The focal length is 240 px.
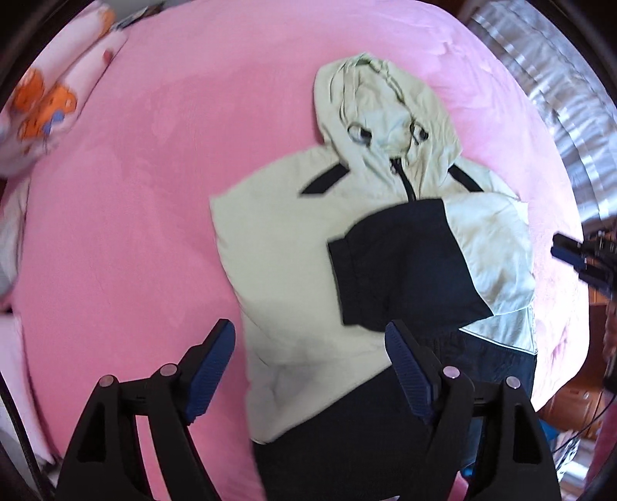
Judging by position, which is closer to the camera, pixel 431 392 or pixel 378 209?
pixel 431 392

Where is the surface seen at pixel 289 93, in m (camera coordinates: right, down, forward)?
(-0.032, -0.309, 0.358)

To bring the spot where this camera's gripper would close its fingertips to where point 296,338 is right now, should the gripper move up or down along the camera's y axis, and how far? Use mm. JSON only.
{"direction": "down", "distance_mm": 62}

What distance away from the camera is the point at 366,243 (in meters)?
0.300

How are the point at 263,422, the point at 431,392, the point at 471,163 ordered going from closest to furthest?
the point at 431,392 < the point at 263,422 < the point at 471,163

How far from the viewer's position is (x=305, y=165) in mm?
319

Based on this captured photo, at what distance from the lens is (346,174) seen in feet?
1.038

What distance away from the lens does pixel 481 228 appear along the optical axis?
12.49 inches

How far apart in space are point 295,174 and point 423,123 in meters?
0.243

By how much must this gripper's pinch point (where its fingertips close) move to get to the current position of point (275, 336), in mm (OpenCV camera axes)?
(-40, 59, 155)

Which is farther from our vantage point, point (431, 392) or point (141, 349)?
point (141, 349)

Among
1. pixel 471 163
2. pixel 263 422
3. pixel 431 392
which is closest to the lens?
pixel 431 392

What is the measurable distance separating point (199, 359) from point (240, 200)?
0.869 feet

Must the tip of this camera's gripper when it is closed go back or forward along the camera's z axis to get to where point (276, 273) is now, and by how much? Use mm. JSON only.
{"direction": "forward", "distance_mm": 166}

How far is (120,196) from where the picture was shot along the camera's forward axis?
1.033ft

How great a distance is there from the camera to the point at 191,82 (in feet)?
1.187

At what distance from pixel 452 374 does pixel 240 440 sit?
338mm

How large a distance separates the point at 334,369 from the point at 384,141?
347mm

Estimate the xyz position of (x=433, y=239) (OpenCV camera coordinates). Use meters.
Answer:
(0.178, -0.031, 0.303)

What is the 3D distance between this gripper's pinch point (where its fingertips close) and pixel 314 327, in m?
0.167

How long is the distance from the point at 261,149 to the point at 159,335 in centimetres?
31.9

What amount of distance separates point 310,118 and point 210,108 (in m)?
0.190

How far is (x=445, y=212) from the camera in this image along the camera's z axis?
313 mm

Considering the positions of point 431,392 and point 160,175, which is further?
point 160,175

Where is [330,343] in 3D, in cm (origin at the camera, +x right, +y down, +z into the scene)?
(3.0, 10.5, 28.8)

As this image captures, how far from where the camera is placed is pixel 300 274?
0.979 ft

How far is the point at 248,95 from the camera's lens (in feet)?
1.166
